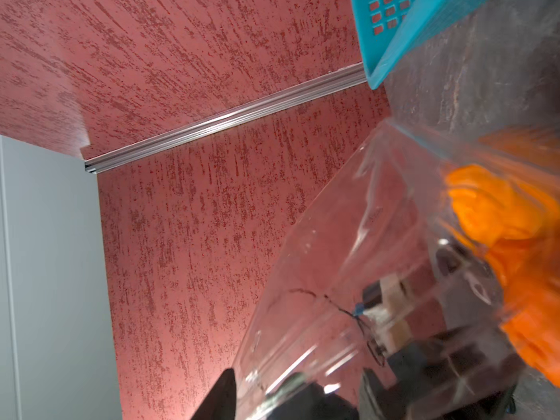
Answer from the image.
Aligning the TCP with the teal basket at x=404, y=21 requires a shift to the right.
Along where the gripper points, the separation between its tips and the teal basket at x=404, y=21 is 12.6 centimeters.
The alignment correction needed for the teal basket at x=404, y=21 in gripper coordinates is 6.2 centimeters right and 12.0 centimeters up.
